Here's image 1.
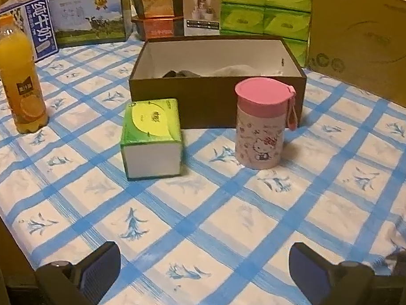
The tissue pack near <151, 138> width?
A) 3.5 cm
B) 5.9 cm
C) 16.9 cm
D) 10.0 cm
D) 10.0 cm

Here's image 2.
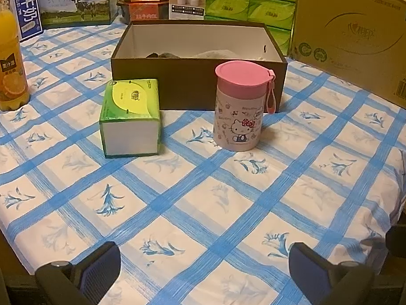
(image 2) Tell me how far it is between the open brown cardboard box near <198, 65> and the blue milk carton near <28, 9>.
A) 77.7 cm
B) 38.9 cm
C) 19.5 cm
A) 77.7 cm

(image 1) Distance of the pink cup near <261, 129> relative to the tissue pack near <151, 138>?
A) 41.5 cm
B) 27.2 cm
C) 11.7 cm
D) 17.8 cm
D) 17.8 cm

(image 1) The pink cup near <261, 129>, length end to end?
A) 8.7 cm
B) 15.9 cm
B) 15.9 cm

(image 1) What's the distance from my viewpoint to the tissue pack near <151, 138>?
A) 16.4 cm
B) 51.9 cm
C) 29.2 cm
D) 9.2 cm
B) 51.9 cm

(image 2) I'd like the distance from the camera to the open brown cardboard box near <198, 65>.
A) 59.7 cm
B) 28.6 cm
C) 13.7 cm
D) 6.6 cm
A) 59.7 cm

